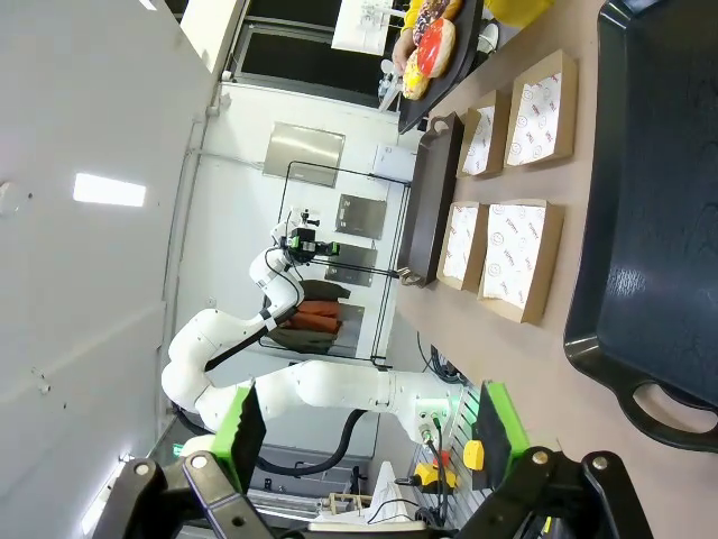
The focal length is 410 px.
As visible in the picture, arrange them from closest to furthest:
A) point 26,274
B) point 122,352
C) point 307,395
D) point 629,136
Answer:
point 629,136
point 307,395
point 26,274
point 122,352

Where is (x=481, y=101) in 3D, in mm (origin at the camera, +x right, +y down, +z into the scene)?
(228, -332, 689)

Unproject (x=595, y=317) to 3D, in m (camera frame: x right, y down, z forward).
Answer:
(0.222, 0.036, 0.339)

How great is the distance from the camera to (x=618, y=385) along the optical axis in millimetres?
274

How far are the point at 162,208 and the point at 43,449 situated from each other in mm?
2193

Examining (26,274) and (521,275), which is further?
(26,274)

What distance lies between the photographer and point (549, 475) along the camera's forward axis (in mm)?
83

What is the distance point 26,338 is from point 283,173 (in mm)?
3037

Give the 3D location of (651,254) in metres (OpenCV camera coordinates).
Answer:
(0.245, -0.021, 0.280)

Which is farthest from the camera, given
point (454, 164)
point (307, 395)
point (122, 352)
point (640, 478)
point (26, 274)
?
point (122, 352)

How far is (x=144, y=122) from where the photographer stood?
2493 mm

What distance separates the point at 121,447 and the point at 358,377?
293.9 centimetres

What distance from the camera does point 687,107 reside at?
238 millimetres

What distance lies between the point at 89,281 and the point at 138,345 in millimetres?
1074

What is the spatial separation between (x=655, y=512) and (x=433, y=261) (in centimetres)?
66.3

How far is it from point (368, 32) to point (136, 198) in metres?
2.086

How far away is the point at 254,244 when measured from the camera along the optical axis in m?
4.111

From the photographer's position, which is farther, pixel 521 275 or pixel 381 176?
pixel 381 176

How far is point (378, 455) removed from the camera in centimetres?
406.6

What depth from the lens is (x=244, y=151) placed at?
3.992m

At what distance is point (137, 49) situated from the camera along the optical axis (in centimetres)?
207.1

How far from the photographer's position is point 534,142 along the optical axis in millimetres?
479
